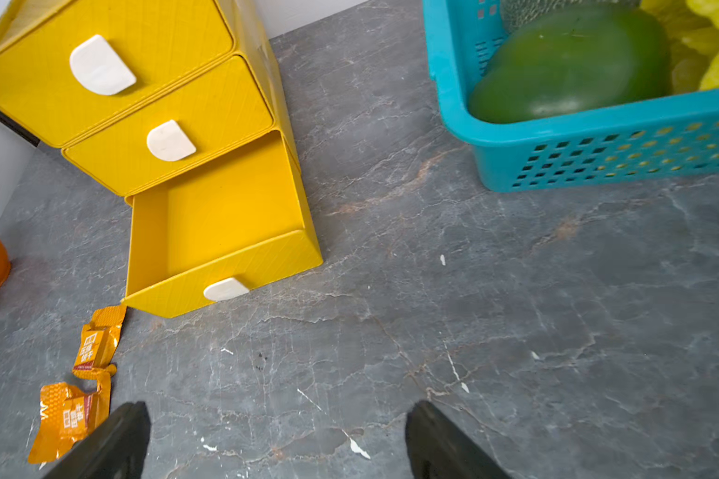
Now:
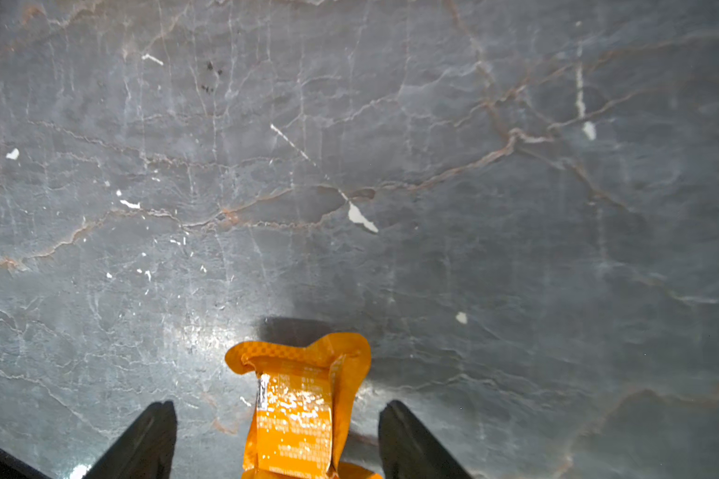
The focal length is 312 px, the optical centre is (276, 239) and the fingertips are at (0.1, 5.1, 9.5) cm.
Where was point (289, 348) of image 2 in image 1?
out of view
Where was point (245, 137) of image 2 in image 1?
[283, 397]
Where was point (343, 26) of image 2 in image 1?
[329, 333]
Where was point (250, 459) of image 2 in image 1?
out of view
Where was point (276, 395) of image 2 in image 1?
out of view
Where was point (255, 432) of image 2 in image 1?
out of view
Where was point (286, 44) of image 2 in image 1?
[301, 343]
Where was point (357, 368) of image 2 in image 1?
out of view
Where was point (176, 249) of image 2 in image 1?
out of view
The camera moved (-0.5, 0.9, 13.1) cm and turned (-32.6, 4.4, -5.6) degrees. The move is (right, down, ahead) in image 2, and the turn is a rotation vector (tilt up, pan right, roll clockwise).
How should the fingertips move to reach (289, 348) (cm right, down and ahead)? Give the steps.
Match in image 1: out of view, so can't triangulate
Depth ≈ 13.6 cm
Right of the camera ≈ 0.6 cm
Down from the camera ≈ 4.4 cm
Offset = (right, down, depth) - fingertips = (0.6, 4.4, 13.6) - (0.1, 5.1, 9.5) = (0.5, -0.7, 4.1) cm
Would closing now pinch that exact spot? no
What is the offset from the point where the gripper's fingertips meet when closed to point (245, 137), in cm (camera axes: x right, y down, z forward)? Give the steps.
Match in image 1: (283, 397)
Lens distortion: small, but non-square pixels can throw off triangulation
Depth ≈ 15.3 cm
Right of the camera ≈ -1.5 cm
Down from the camera ≈ -4.6 cm
Offset = (right, down, depth) - fingertips = (-1.5, -4.6, 15.3) - (0.1, 5.1, 9.5) = (-1.6, -9.7, 5.8) cm
Would closing now pinch that exact spot? no
